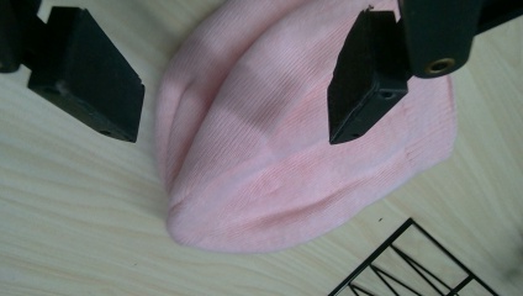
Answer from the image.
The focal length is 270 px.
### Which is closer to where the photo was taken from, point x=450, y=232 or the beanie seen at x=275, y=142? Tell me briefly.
The beanie seen at x=275, y=142 is nearer.

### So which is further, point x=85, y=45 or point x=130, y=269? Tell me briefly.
Point x=130, y=269, it's more distant.

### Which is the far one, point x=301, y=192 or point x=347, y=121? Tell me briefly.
I'd go with point x=301, y=192.

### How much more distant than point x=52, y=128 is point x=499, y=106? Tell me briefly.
Looks like 9.5 centimetres.

